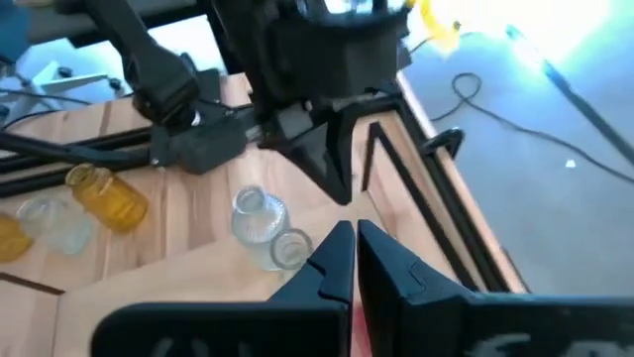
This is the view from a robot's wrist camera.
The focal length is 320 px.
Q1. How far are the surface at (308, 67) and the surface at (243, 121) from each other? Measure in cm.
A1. 4.9

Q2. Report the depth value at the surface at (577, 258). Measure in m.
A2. 1.258

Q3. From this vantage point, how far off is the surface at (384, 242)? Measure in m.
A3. 0.085

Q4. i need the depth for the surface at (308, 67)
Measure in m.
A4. 0.174

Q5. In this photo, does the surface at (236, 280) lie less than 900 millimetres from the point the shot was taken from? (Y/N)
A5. Y.

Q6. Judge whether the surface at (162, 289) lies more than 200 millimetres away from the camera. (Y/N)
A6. Y.

